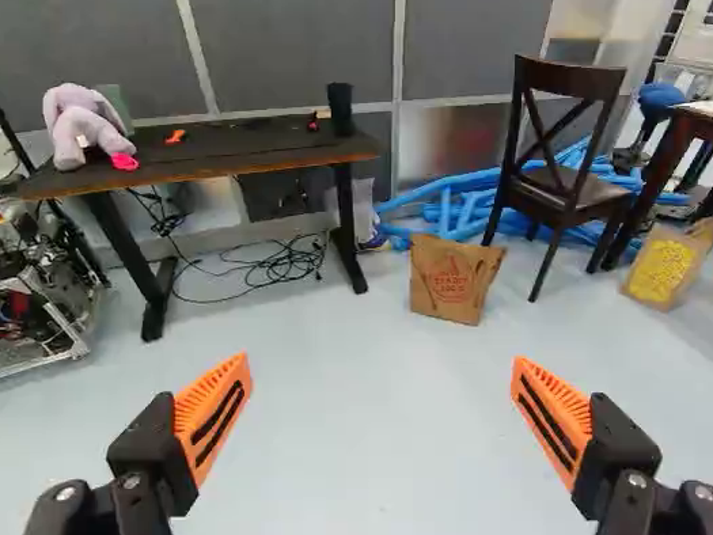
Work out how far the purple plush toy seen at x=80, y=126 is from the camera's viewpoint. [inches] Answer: ~41.4 in
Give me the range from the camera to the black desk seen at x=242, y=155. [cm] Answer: ~112.5 cm
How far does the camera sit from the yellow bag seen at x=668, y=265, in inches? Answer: ~50.5 in
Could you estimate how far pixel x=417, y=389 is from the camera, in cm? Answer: ~108.8 cm
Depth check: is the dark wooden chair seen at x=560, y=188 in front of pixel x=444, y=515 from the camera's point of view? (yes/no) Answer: No
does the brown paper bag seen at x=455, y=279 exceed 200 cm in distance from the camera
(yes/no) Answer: No
